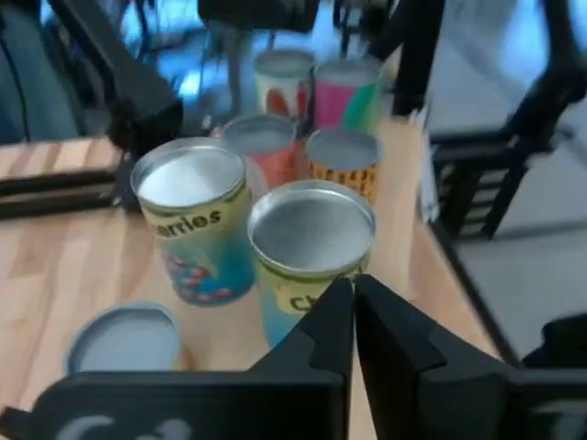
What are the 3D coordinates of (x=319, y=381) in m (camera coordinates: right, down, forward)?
(0.002, 0.014, 0.035)

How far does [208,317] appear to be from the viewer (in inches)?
10.83

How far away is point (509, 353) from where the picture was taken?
399mm

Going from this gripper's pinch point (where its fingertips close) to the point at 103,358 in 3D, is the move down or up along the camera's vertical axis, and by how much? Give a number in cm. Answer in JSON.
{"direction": "down", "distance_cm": 5.7}

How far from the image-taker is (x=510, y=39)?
9.610 ft

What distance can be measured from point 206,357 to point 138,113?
1.093ft

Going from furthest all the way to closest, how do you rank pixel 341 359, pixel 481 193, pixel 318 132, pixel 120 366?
pixel 481 193 > pixel 318 132 > pixel 120 366 > pixel 341 359

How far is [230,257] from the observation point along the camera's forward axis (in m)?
0.253

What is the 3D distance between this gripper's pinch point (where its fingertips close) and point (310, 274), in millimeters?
75

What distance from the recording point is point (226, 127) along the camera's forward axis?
35.7cm

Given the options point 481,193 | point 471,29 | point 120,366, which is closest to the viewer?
point 120,366

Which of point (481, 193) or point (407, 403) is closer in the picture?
point (407, 403)

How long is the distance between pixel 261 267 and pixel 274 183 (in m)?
0.161

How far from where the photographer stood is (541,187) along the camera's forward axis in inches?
70.57

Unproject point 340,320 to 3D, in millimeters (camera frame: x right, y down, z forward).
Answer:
(9, 19, 76)

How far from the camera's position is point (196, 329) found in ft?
0.880

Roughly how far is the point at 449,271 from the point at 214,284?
0.324m

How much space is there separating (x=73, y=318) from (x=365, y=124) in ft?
1.230

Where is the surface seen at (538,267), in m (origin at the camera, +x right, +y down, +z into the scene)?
(0.951, 0.183, 1.475)

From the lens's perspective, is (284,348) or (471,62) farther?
(471,62)

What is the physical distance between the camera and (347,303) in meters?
0.085

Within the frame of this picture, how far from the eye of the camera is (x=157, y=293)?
0.952ft

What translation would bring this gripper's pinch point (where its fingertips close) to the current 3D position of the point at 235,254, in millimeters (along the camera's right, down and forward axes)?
(-53, 2, 146)

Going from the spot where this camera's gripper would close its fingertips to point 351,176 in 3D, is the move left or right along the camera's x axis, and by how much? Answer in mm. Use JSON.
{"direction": "right", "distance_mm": 30}

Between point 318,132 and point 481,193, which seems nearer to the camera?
point 318,132

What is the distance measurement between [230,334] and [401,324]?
8.22 inches

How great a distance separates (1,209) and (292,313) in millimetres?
529
